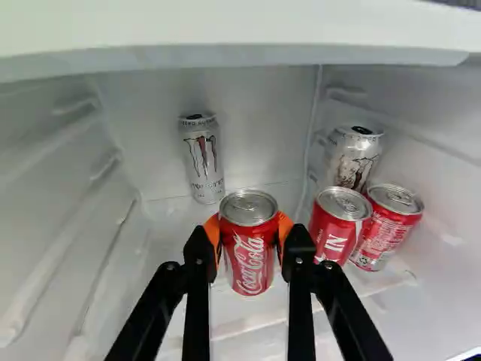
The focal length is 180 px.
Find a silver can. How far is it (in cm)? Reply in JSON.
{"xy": [199, 127], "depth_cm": 26.3}
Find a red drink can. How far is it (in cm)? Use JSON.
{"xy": [246, 252], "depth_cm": 14.5}
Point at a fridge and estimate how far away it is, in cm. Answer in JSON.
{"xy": [99, 208], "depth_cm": 24.8}
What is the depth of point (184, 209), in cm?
39.1
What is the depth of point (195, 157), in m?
0.286
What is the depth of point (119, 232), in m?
0.286
